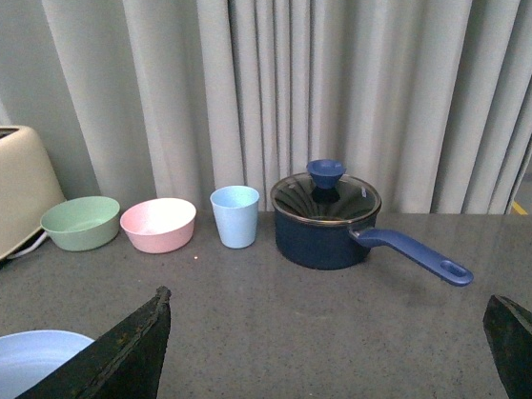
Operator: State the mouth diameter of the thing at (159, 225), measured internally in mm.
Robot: 113
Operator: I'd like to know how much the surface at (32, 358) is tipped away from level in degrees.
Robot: 33
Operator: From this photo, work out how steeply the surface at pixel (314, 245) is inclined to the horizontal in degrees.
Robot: 83
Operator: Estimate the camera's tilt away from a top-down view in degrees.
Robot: 65
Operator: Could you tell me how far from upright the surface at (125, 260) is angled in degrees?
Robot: 90
